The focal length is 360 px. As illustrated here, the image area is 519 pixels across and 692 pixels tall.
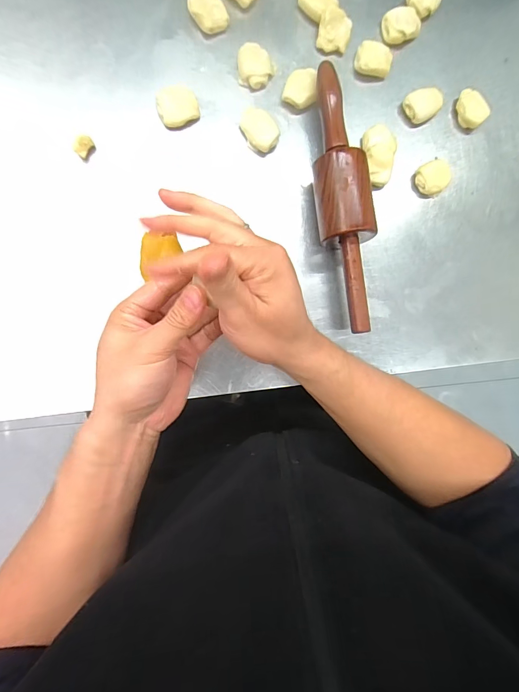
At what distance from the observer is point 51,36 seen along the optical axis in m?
0.40

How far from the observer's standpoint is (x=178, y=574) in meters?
0.22

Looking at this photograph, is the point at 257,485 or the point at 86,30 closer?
the point at 257,485

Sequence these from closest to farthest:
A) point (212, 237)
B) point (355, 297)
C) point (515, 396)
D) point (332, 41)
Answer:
point (212, 237) < point (355, 297) < point (332, 41) < point (515, 396)

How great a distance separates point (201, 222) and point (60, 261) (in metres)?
0.27

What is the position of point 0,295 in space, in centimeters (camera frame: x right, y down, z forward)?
(-29.9, -5.9, 41.1)

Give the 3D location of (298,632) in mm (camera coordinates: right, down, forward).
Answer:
(19, 144, 178)

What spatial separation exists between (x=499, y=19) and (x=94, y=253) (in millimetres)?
601

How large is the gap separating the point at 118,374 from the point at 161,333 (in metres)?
0.04

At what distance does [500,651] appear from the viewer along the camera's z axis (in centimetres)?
18.2

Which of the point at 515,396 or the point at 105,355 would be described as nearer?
the point at 105,355

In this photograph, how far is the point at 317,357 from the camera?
27.9cm

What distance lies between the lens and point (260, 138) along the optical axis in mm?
407

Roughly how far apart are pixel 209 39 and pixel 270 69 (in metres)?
0.08

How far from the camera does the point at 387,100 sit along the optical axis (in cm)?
44.2

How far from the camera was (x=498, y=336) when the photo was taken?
17.76 inches

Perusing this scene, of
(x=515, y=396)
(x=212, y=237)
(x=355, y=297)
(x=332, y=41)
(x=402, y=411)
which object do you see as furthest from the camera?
(x=515, y=396)

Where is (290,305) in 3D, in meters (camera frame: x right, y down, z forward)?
(0.022, -0.028, 0.247)

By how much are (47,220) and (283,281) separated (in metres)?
0.33

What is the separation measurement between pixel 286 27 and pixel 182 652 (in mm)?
599

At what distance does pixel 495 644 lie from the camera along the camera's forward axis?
184 millimetres

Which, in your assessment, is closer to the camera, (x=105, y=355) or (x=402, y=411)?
(x=105, y=355)

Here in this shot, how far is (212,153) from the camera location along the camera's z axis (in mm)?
422
